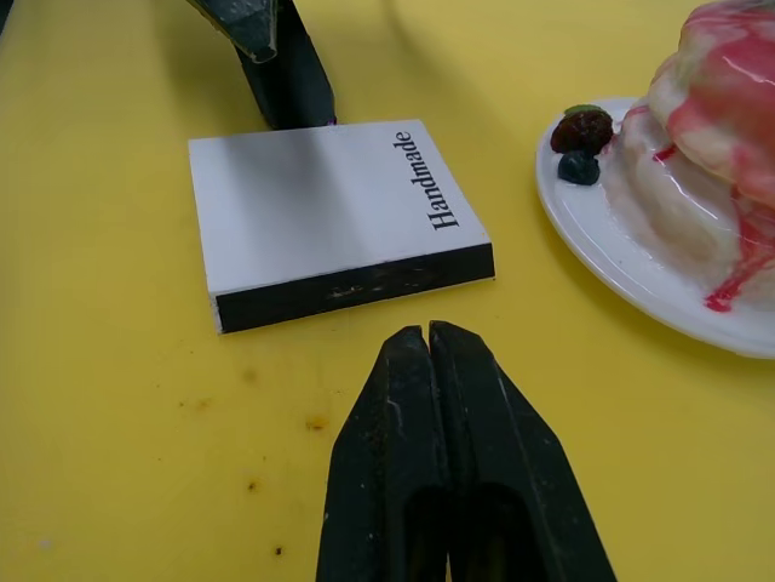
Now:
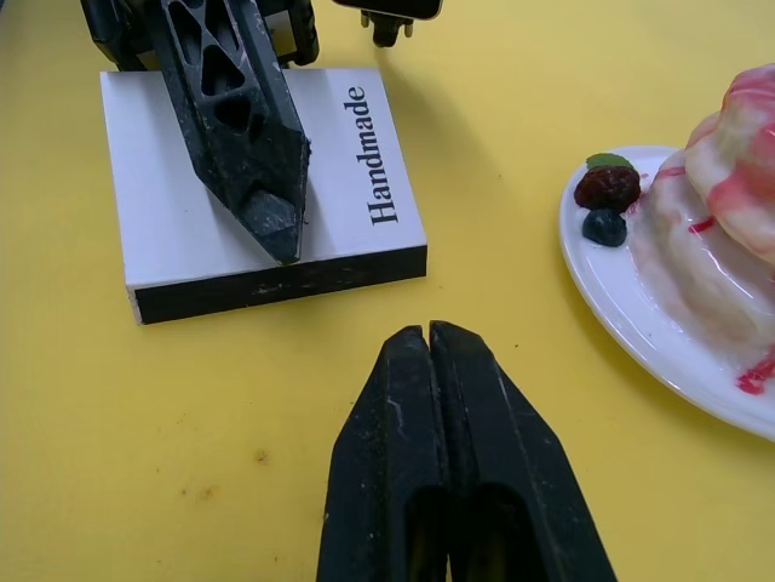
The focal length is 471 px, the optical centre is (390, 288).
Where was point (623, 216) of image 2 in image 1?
[596, 157]
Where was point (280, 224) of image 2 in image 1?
moved
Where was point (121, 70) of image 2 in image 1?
moved
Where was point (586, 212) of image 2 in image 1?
[561, 156]
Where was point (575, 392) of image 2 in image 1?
[551, 320]
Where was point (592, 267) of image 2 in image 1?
[566, 205]
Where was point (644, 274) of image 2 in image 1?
[616, 208]
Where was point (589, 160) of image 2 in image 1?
[567, 111]
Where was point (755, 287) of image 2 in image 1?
[714, 206]
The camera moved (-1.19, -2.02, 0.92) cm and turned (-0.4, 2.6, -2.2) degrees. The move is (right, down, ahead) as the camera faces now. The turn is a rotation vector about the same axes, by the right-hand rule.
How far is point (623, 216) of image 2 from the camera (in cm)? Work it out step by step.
In image 1: (596, 157)
Lens distortion: small
Without the rotation = (596, 157) rotated by (0.4, -2.6, 2.2) degrees = (576, 163)
Parallax in y = 163 − 216 = -53 px
Pixels from centre = 163 − 288 = -125 px
Depth = (focal length × move down − pixels from centre × move ahead) ÷ parallax = (471 × (-2.02) − (-125) × 0.92) ÷ (-53) = (-951.42 − (-115)) ÷ (-53) = -836.42 ÷ (-53) = 15.8 cm
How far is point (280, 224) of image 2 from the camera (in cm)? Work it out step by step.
In image 1: it moved, so can't triangulate
Depth by eye ≈ 11.4 cm
